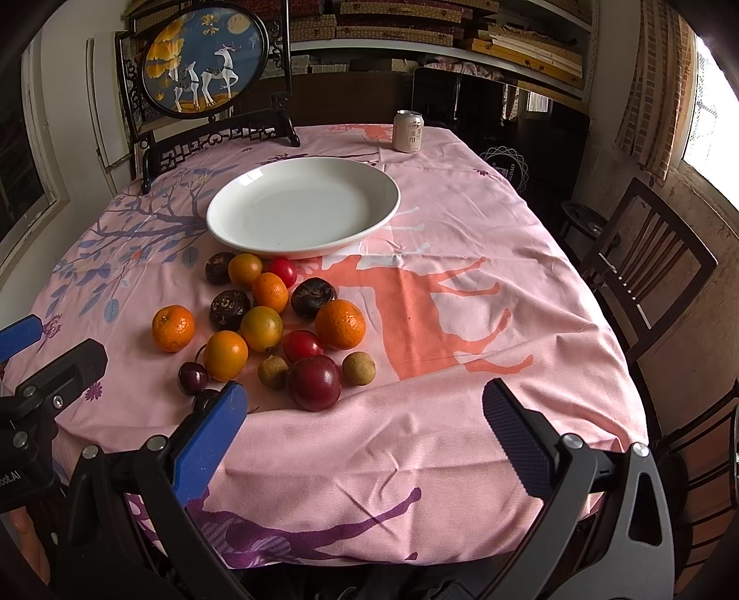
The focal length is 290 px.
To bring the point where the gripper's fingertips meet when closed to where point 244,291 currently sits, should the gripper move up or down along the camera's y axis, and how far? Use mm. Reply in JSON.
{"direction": "up", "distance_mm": 46}

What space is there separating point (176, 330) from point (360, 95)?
125.4 cm

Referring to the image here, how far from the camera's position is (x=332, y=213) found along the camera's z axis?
359 millimetres

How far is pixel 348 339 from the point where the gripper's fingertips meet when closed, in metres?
0.086

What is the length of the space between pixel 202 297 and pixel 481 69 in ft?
5.079

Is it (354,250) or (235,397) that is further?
(354,250)

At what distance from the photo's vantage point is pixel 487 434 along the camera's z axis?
0.172 metres

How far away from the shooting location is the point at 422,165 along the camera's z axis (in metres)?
0.474

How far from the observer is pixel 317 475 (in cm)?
15.1

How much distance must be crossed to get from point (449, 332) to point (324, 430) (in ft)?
0.445

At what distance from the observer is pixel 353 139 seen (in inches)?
23.76

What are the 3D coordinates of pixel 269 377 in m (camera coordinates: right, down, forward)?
(-0.071, 0.055, 0.194)

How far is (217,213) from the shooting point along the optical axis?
0.326 metres

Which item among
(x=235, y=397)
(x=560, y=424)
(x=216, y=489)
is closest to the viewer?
(x=235, y=397)

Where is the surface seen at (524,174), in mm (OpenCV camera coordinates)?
(791, -634, 1154)

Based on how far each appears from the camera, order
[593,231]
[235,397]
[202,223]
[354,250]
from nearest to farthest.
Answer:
[235,397], [354,250], [202,223], [593,231]

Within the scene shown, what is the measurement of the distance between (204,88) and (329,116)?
78.6cm

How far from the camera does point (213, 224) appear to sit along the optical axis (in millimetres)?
299

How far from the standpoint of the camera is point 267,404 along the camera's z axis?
19.6 cm

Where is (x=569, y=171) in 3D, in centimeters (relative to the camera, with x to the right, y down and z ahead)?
(107.7, -68.4, 109.7)

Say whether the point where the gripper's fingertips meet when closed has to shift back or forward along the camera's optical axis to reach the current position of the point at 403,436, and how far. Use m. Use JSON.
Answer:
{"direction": "forward", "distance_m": 0.049}

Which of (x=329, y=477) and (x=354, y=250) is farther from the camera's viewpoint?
(x=354, y=250)

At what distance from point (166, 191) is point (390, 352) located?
21.67 inches

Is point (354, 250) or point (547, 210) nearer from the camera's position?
point (354, 250)

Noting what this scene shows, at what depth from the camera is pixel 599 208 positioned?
1072mm

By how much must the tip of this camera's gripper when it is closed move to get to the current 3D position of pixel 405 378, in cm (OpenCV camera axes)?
(3.0, 2.4, 8.8)

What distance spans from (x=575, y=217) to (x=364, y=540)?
1.429 meters
